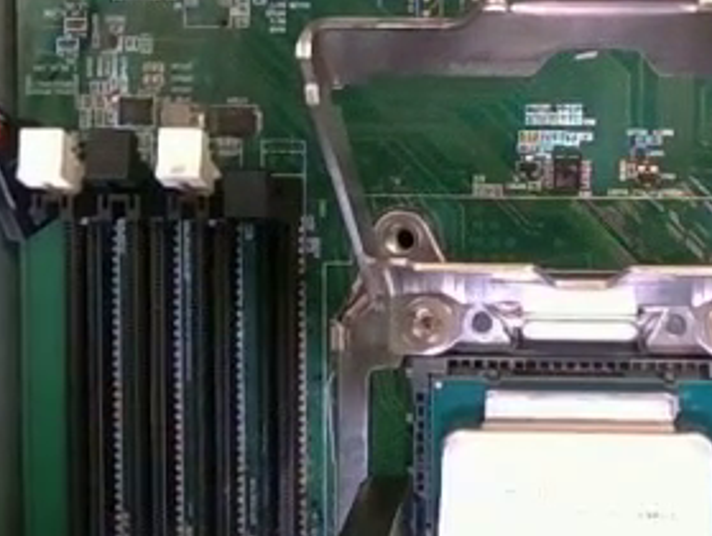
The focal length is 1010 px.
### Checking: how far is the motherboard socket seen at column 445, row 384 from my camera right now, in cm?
I'd estimate 15.5 centimeters.

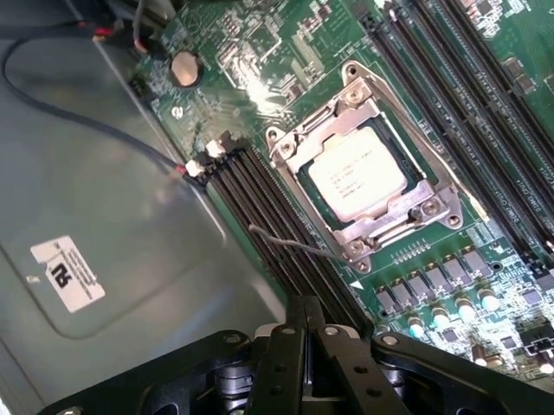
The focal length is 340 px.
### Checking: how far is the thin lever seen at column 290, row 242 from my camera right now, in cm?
I'd estimate 21.3 centimeters.

